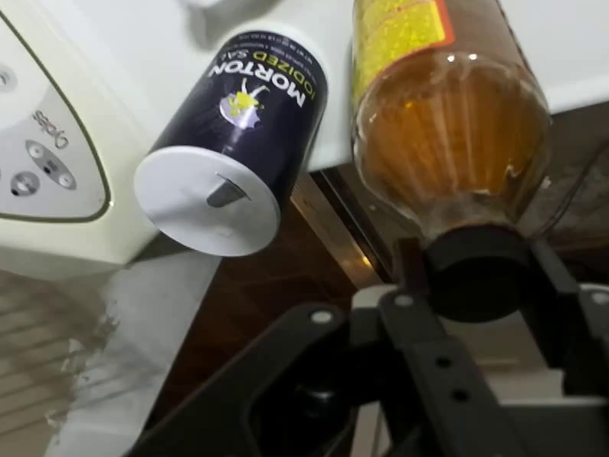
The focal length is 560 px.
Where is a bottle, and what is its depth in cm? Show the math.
Pixel: (450, 110)
Endpoints: (353, 88), (540, 88)
Apparent size = 540 − 353 = 187 px
True size ≈ 6.0 cm
Depth = focal length × true size / apparent size = 560 × 6.0 / 187 = 18.0 cm
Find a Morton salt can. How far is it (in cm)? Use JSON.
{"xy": [219, 169], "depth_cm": 29.7}
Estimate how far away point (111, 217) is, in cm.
45.1
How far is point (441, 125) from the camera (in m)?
0.17
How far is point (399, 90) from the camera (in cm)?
17.3
